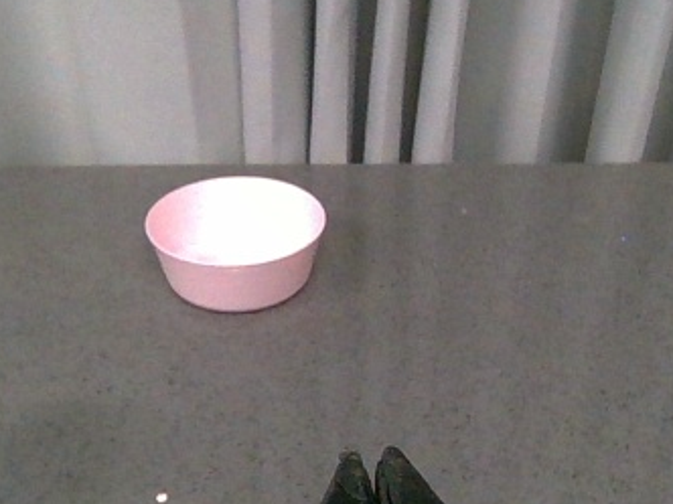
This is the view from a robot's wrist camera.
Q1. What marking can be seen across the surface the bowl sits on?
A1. Small dark speckles

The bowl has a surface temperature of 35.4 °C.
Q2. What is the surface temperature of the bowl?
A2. 35.4 °C

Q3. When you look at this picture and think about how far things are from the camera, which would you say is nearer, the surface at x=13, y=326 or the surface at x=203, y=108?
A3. The surface at x=13, y=326.

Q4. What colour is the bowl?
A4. Light pink

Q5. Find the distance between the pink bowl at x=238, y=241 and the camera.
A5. 59.7 centimeters.

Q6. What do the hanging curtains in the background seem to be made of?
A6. Fabric

